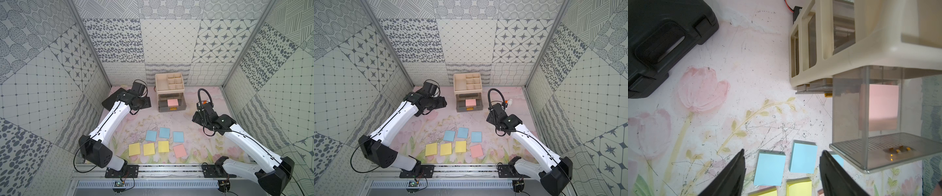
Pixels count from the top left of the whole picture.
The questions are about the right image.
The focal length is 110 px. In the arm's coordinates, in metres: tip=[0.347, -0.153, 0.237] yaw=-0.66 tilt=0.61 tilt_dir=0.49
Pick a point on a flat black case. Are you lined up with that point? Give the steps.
Flat black case: pixel (662, 39)
Spot straight below the gripper: (761, 122)
Error right in the image ≈ -0.206 m
Error up in the image ≈ 0.171 m
Image right, in the arm's axes = (cos(yaw), sin(yaw)) = (cos(-0.66), sin(-0.66)) = (0.790, -0.613)
Image up, in the arm's axes = (-sin(yaw), cos(yaw)) = (0.613, 0.790)
Move = error right × image right + error up × image up = -0.206 × (0.790, -0.613) + 0.171 × (0.613, 0.790) = (-0.058, 0.261) m
New position = tip + move = (0.347, -0.153) + (-0.058, 0.261) = (0.289, 0.108) m
Distance to move = √((-0.058)² + 0.261²) = 0.267 m
Lined up (within 0.02 m)? 0.267 ≥ 0.02, so no
